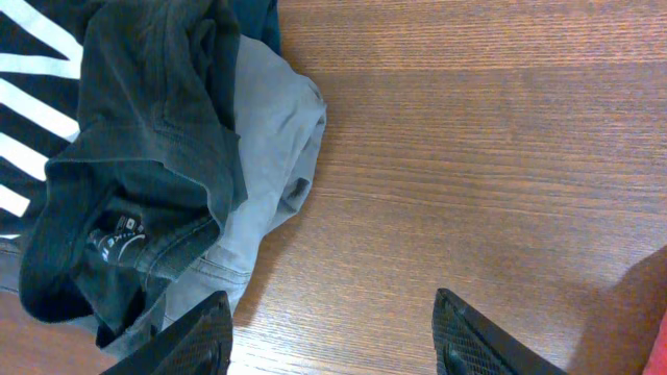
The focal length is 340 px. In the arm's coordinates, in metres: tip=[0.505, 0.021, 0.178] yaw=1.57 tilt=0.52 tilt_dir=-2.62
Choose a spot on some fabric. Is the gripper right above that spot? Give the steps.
Fabric: at (278, 103)
Spot straight below the gripper: (396, 228)
Gap right in the picture ≈ -0.072 m
Gap up in the picture ≈ 0.089 m
Picture right, in the arm's axes = (cos(yaw), sin(yaw)) = (cos(1.57), sin(1.57)) = (0.001, 1.000)
Picture up, in the arm's axes = (-sin(yaw), cos(yaw)) = (-1.000, 0.001)
Move = gap right * picture right + gap up * picture up = -0.072 * (0.001, 1.000) + 0.089 * (-1.000, 0.001) = (-0.089, -0.072) m
Goal = tip + move = (0.505, 0.021) + (-0.089, -0.072) = (0.416, -0.051) m
Distance to move = sqrt((-0.089)^2 + (-0.072)^2) = 0.114 m
Lined up (within 0.02 m)? 0.114 >= 0.02, so no
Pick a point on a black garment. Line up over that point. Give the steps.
Black garment: at (147, 170)
Spot straight below the gripper: (396, 228)
Gap right in the picture ≈ -0.143 m
Gap up in the picture ≈ 0.043 m
Picture right, in the arm's axes = (cos(yaw), sin(yaw)) = (cos(1.57), sin(1.57)) = (0.001, 1.000)
Picture up, in the arm's axes = (-sin(yaw), cos(yaw)) = (-1.000, 0.001)
Move = gap right * picture right + gap up * picture up = -0.143 * (0.001, 1.000) + 0.043 * (-1.000, 0.001) = (-0.043, -0.143) m
Goal = tip + move = (0.505, 0.021) + (-0.043, -0.143) = (0.462, -0.122) m
Distance to move = sqrt((-0.043)^2 + (-0.143)^2) = 0.149 m
Lined up before moving (within 0.02 m)? 0.149 >= 0.02, so no
